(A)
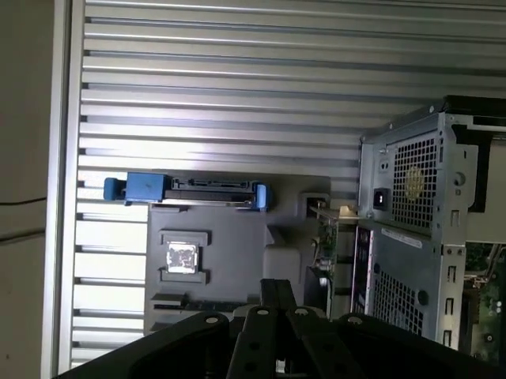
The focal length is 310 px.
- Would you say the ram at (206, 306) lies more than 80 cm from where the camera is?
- No.
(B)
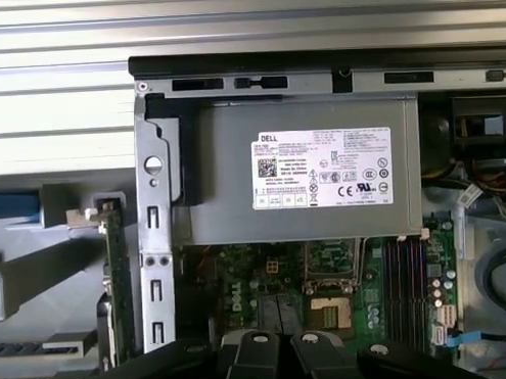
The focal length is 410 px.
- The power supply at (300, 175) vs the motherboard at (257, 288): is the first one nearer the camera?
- Yes.
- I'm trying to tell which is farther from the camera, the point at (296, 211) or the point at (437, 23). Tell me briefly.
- Probably the point at (437, 23).
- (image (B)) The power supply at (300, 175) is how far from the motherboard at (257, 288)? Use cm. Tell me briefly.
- Looks like 17.5 cm.
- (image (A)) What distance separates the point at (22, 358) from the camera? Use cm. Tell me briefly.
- Its depth is about 121.2 cm.
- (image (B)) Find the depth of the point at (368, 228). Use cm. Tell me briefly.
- The depth is 22.5 cm.
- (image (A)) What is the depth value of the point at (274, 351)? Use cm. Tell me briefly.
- The camera is 8.4 cm from the point at (274, 351).
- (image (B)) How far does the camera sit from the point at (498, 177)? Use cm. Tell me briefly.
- Roughly 35.0 cm.
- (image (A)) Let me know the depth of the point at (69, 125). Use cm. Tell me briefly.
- About 37.7 cm from the camera.
